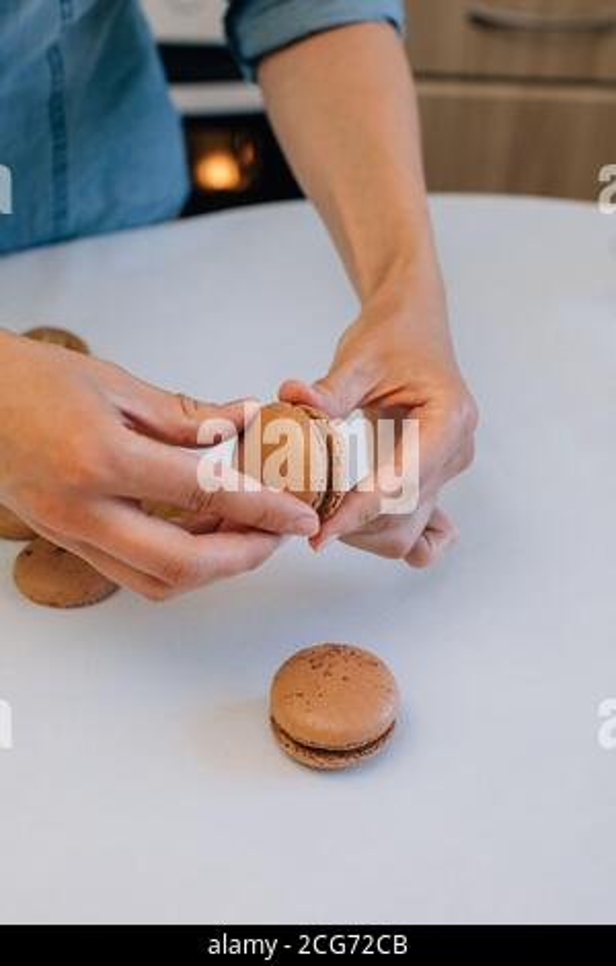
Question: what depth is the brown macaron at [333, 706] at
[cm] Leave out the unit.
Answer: 56.5

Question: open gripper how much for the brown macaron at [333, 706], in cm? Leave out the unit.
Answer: 4.6

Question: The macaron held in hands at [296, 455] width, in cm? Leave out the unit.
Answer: 4.2

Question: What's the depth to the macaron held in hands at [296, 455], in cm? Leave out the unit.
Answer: 57.0

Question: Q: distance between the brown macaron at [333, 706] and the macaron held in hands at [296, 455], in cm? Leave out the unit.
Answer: 9.0

